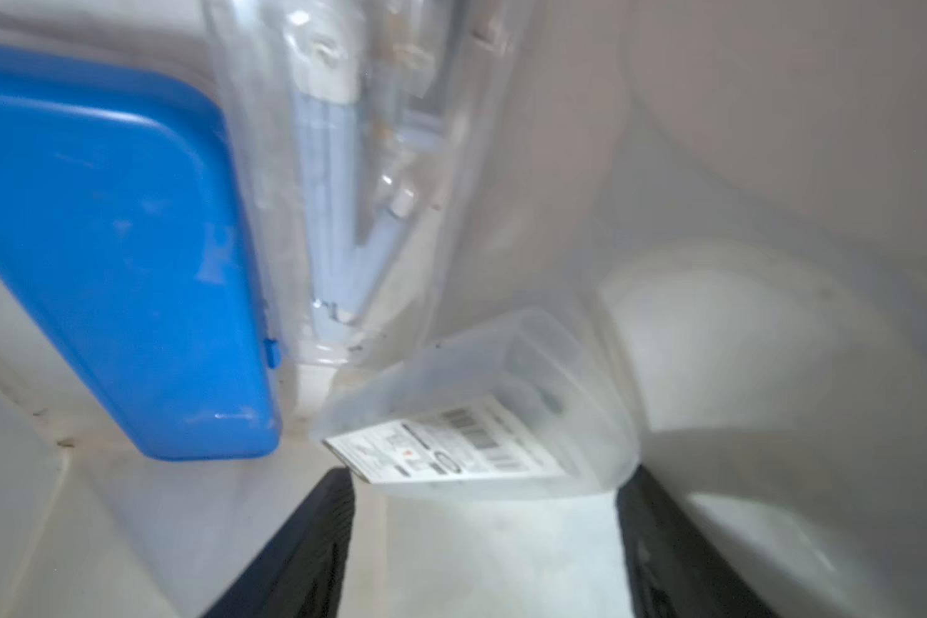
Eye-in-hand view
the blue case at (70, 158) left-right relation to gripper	Left.
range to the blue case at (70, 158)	8.3 cm.
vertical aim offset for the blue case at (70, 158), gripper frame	Up: 6.7 cm.
